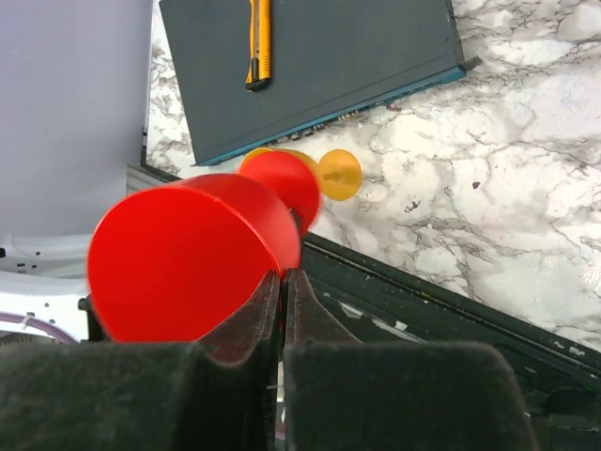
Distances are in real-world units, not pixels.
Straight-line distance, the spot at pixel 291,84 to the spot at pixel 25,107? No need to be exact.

Roughly 48 cm.

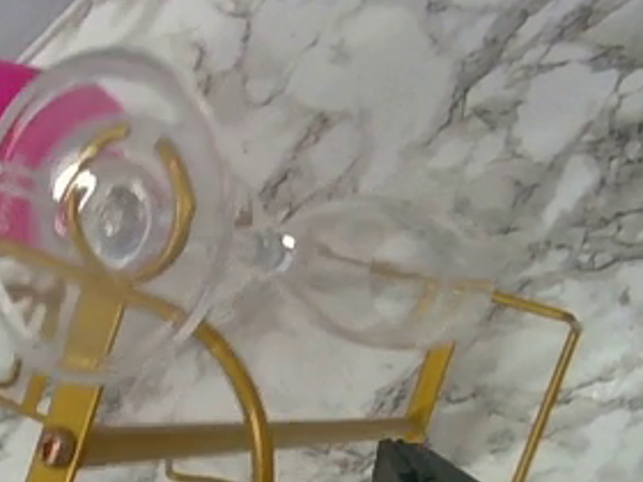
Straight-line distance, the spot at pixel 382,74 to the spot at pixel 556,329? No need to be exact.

Roughly 18 cm.

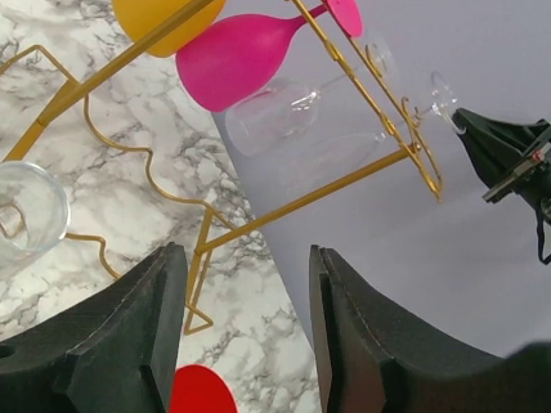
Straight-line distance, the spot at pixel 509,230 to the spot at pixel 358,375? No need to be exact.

Roughly 67 cm.

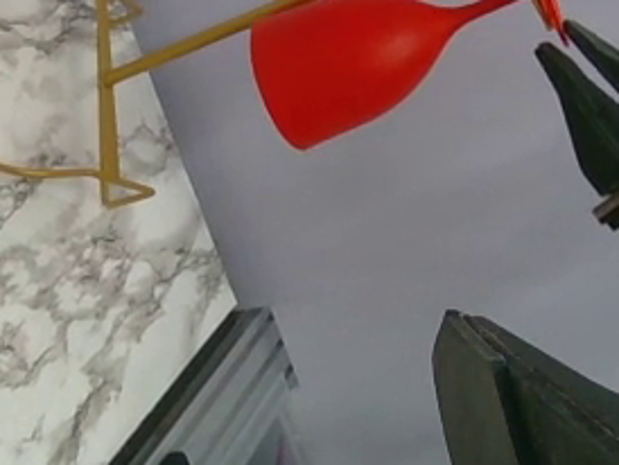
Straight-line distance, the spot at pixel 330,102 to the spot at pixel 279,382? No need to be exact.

Roughly 42 cm.

